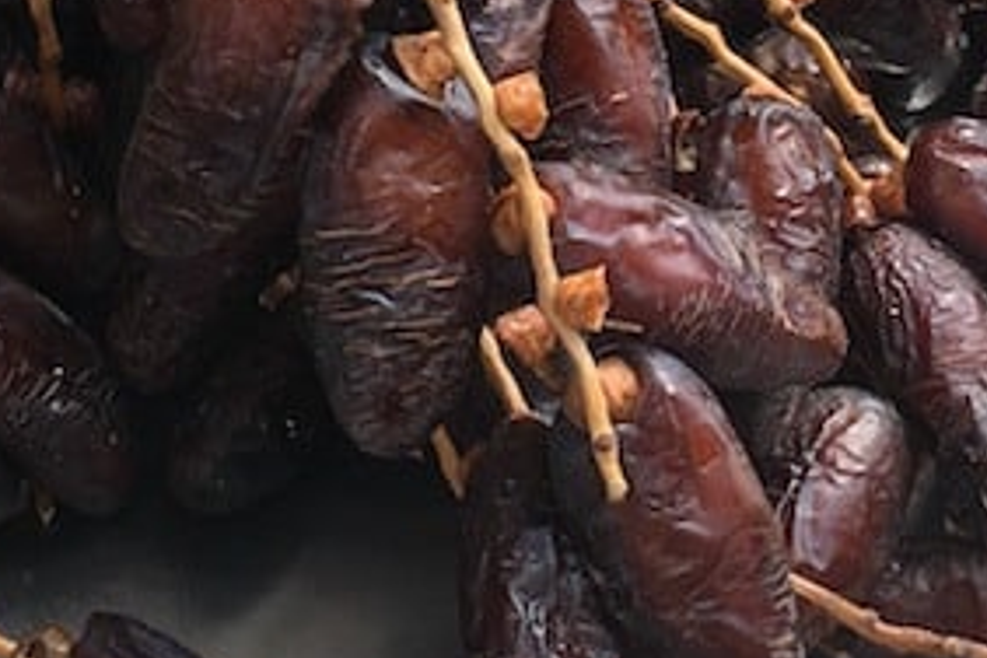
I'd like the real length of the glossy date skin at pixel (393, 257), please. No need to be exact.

Around 4 centimetres long.

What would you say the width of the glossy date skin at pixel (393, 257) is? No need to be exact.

Looks like 2 centimetres.

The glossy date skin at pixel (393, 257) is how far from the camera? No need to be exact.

It's 38 centimetres away.

